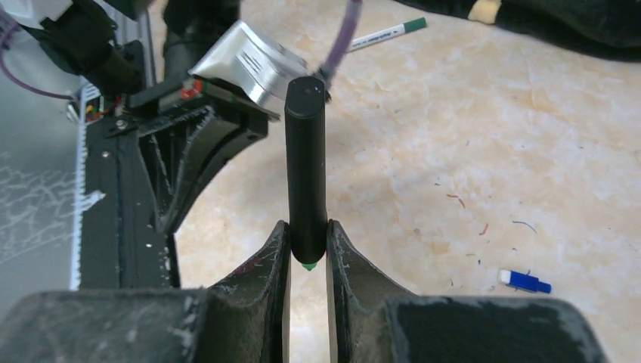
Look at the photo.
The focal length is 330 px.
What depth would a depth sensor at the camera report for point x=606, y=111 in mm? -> 350mm
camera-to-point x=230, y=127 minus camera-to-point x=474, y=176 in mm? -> -131mm
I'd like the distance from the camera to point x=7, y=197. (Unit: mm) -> 475mm
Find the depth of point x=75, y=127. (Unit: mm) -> 510mm
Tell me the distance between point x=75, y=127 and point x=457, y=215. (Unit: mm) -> 569mm
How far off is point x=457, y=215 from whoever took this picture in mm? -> 336mm
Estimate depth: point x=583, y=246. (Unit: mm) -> 300mm
